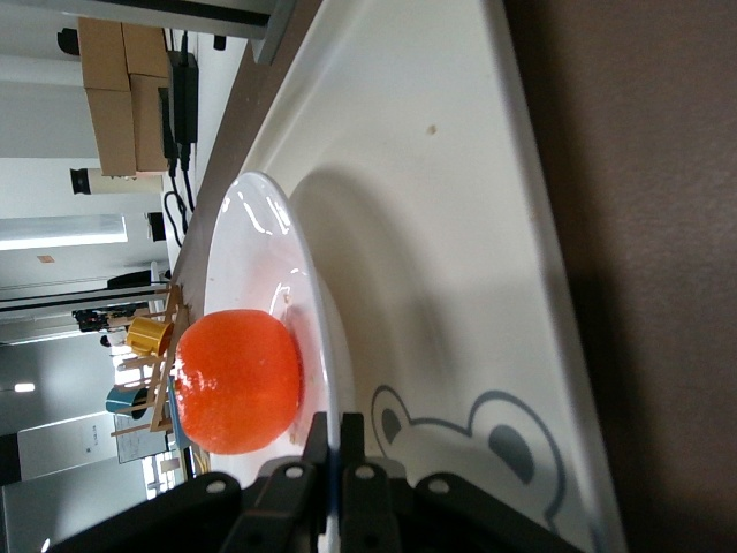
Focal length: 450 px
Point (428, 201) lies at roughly 144 mm from the camera.
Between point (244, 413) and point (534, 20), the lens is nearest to point (534, 20).
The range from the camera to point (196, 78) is 531 mm.
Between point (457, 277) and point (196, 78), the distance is 519 mm.
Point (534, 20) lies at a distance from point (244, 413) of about 186 mm.
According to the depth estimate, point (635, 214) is 88 mm from the camera.
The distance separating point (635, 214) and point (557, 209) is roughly 18 mm.
